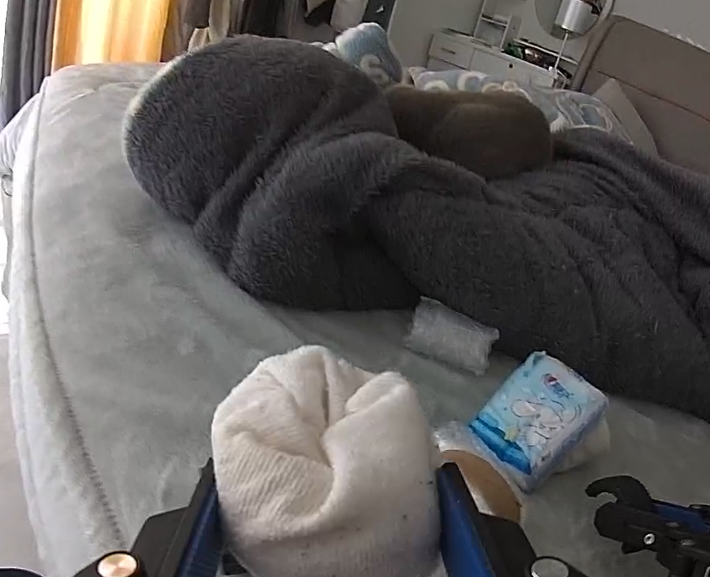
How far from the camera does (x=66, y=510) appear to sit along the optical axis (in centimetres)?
19.4

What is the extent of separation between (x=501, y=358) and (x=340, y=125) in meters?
0.213

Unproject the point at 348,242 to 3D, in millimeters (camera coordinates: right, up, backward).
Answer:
(-4, 31, -336)

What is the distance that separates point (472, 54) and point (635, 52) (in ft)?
2.593

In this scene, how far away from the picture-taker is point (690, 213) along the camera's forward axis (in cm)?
44.6

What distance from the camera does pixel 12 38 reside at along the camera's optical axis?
4.121 feet

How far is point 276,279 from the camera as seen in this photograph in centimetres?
32.7

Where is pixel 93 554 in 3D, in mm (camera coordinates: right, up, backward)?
(-111, -110, -168)

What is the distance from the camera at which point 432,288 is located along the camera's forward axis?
34.8 cm

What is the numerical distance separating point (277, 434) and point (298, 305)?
0.805 feet

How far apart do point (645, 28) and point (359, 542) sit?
2393 millimetres

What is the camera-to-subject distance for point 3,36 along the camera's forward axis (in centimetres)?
123.2

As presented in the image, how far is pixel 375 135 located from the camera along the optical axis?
322 mm

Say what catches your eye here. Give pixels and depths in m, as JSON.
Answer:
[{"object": "rolled white sock", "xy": [328, 474], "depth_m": 0.096}, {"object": "dark grey fleece blanket", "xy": [498, 214], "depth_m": 0.351}]

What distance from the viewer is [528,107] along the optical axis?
519 millimetres

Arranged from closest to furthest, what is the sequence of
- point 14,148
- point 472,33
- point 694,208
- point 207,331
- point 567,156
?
point 207,331
point 694,208
point 567,156
point 14,148
point 472,33

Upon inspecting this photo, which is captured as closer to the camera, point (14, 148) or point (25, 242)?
point (25, 242)

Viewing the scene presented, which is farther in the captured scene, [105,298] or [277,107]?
[277,107]
